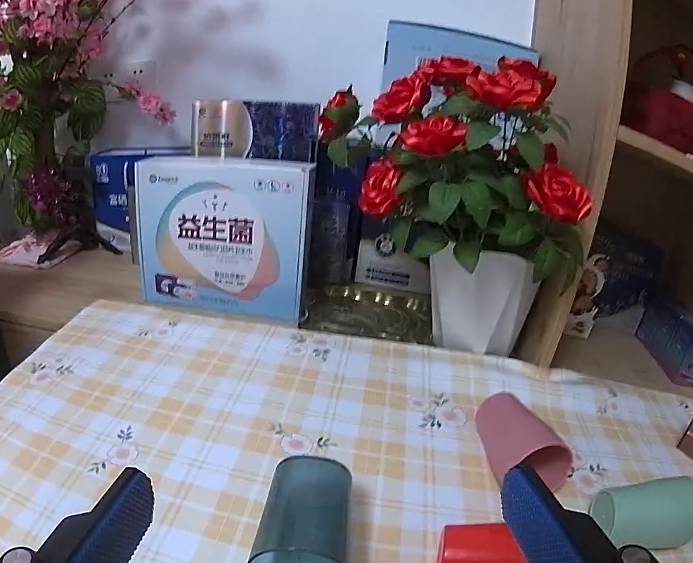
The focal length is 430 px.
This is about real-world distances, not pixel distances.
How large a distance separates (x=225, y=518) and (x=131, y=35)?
980 millimetres

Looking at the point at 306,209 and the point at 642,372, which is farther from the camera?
the point at 642,372

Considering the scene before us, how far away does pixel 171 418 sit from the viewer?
1.295ft

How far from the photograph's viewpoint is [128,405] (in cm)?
40.0

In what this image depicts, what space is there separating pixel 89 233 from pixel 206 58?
0.463 metres

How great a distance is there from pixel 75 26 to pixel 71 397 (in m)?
0.725

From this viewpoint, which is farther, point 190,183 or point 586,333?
point 586,333

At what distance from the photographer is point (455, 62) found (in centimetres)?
45.0

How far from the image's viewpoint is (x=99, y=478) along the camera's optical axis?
0.306m

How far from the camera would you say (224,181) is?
0.593 m

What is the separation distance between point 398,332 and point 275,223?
25.2 cm

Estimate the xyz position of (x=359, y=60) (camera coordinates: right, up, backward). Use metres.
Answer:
(0.029, 0.433, -0.768)

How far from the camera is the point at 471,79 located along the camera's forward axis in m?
0.398

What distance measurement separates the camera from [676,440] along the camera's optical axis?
0.444 m

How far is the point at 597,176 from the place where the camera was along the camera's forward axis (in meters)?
0.445

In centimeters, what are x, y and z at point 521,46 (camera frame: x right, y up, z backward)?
(30.9, 42.7, -64.5)

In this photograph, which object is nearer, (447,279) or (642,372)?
(447,279)

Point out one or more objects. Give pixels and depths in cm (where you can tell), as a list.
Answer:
- printed box [223, 240]: 62.6 cm
- clear teal cup [303, 538]
